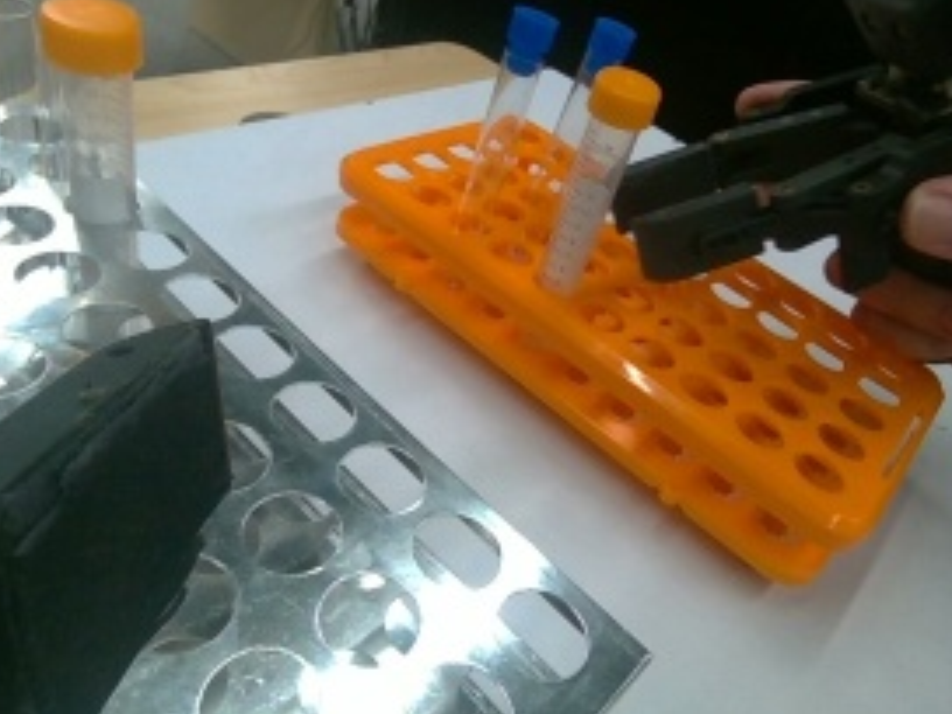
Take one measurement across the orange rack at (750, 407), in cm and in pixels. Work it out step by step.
Real span ≈ 24.1 cm
Opposite edges: (351, 155), (887, 499)
Span in pixels = √((887 − 351)² + (499 − 155)²) = 637 px
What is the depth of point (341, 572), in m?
0.144
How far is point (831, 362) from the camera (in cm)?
32.4
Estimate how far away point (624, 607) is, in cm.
24.3
